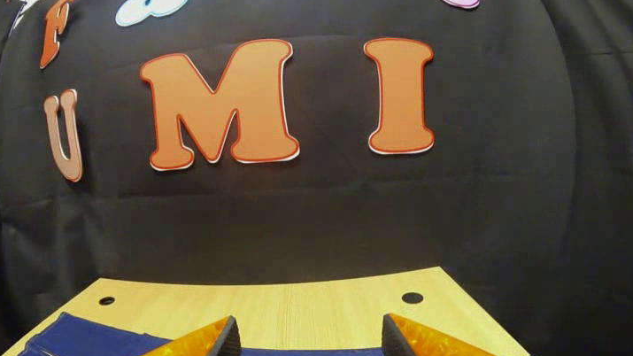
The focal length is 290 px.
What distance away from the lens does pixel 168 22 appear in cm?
48.5

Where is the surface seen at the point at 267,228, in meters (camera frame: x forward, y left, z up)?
(0.613, 0.108, -0.128)

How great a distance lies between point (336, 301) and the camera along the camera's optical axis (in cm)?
57.7

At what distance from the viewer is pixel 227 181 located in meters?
0.580

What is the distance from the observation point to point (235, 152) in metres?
0.554

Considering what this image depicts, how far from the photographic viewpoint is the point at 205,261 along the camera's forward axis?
621 millimetres

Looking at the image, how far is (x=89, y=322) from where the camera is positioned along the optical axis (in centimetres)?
40.2

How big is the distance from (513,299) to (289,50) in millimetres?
913

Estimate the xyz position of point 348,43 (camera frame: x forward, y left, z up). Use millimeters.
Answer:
(519, -68, 312)

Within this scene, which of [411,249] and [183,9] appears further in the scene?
[411,249]

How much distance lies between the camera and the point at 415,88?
54.4 cm

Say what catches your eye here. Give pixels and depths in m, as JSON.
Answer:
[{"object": "table", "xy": [265, 313], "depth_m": 0.532}, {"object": "black cloth wall", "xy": [301, 224], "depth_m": 0.617}]

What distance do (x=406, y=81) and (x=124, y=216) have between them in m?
0.740

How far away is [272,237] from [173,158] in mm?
297

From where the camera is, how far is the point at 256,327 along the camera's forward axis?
0.479 meters

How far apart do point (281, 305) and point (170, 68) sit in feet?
2.081
